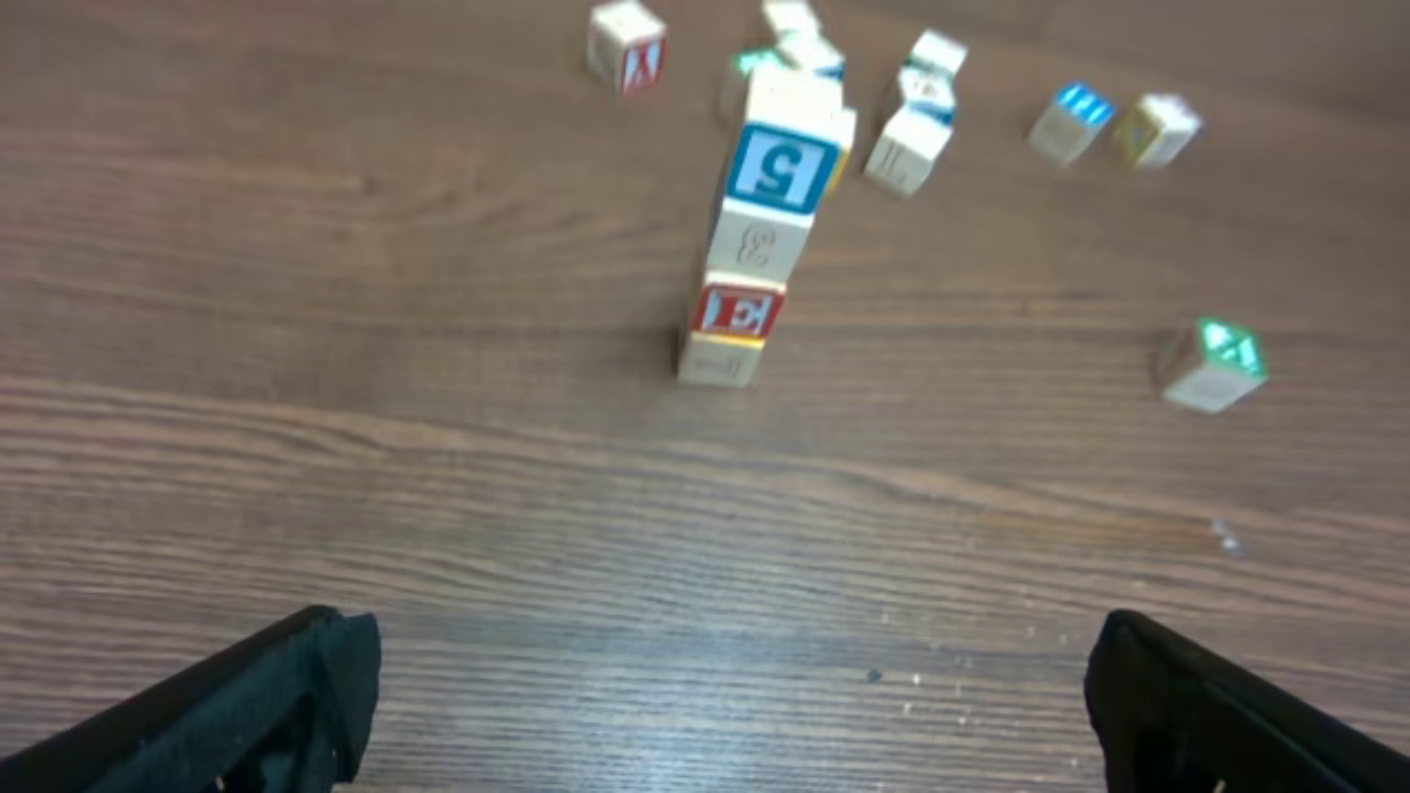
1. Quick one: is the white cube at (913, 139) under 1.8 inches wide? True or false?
true
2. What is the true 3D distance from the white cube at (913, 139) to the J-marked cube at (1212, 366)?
7.1 inches
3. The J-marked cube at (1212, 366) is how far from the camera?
13.0 inches
